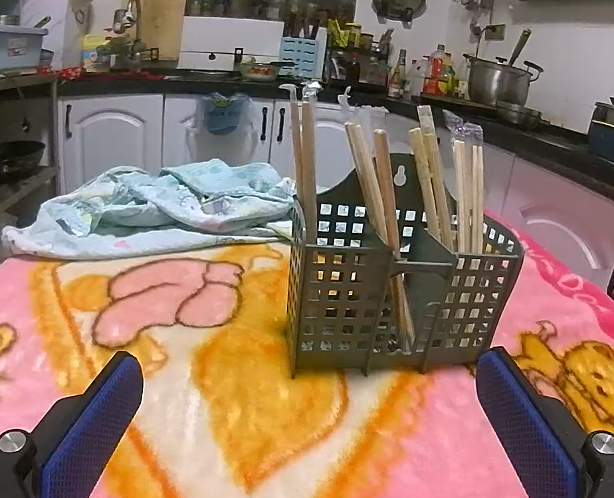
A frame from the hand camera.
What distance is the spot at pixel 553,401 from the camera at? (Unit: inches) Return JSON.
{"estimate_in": 3.1}

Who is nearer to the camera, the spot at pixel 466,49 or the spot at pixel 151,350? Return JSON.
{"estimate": "spot at pixel 151,350"}

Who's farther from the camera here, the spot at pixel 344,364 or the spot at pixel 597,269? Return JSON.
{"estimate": "spot at pixel 597,269"}

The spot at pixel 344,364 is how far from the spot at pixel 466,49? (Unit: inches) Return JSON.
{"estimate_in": 77.8}

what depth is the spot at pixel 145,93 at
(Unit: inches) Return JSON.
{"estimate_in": 52.5}

